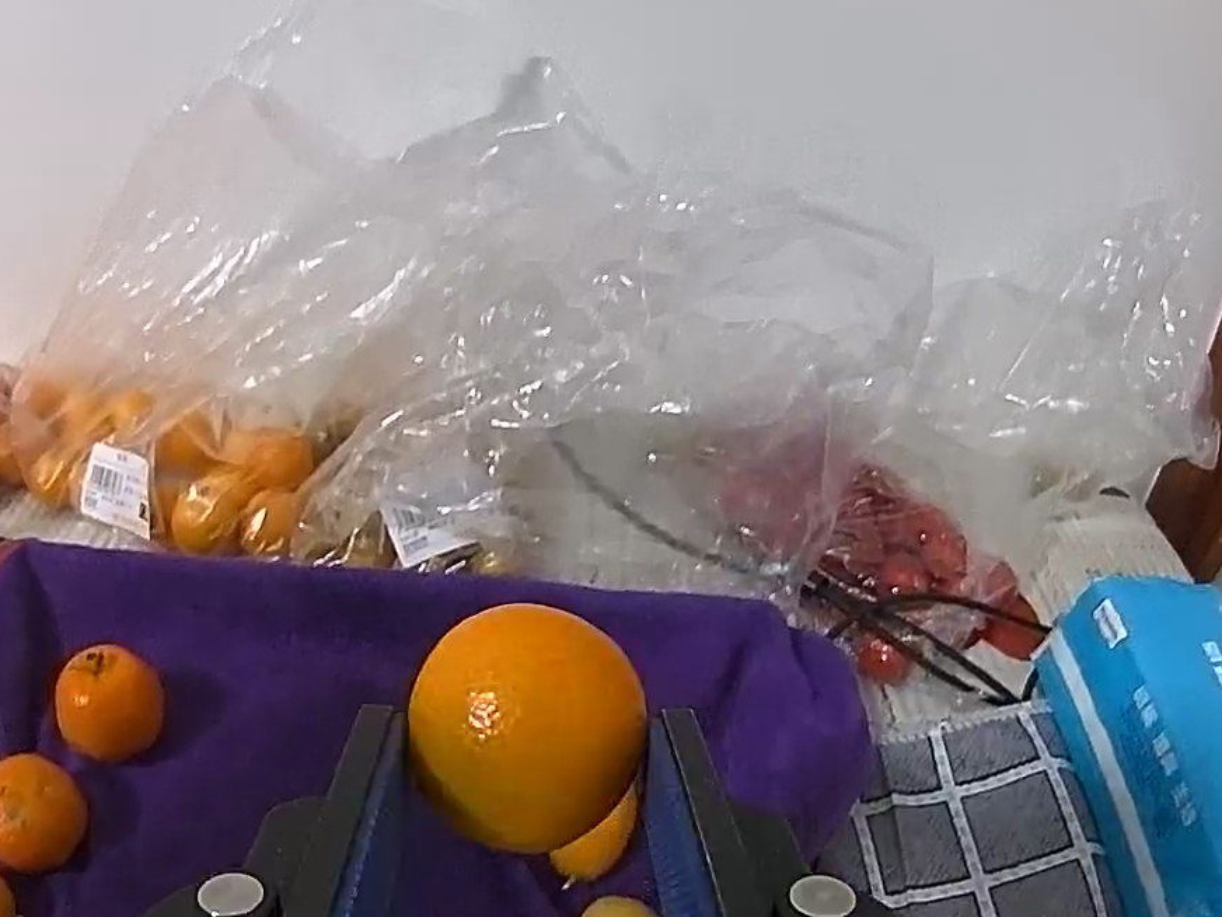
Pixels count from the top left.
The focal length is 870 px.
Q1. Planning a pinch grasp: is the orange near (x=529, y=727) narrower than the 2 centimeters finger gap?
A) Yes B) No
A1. B

